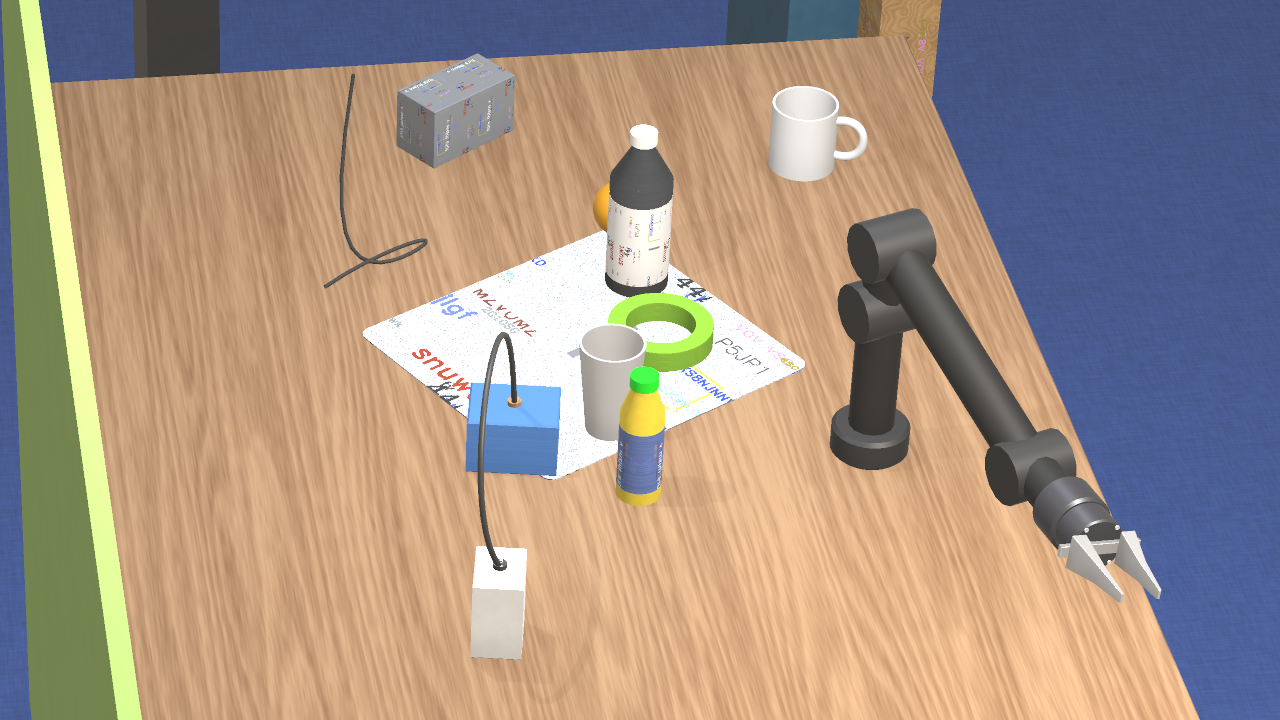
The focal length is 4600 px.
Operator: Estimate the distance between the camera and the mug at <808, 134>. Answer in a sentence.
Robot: From the lens, the mug at <808, 134> is about 5.22 m away.
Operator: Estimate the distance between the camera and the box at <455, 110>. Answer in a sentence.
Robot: From the lens, the box at <455, 110> is about 5.22 m away.
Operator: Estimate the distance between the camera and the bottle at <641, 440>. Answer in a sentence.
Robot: From the lens, the bottle at <641, 440> is about 4.69 m away.
